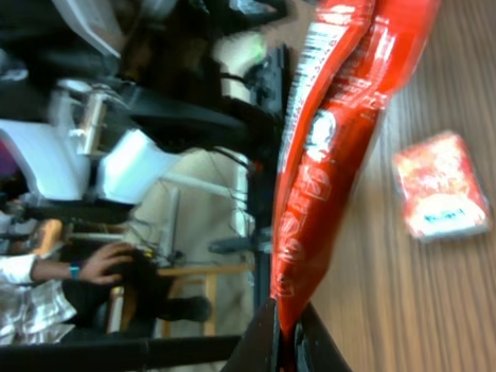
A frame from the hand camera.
Question: will need to grip the package seen at (446, 204), how wide is it
Measure in inches. Return JSON.
Answer: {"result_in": 2.1}

Question: I need the length of the package seen at (446, 204). Measure in inches. Return JSON.
Answer: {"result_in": 3.1}

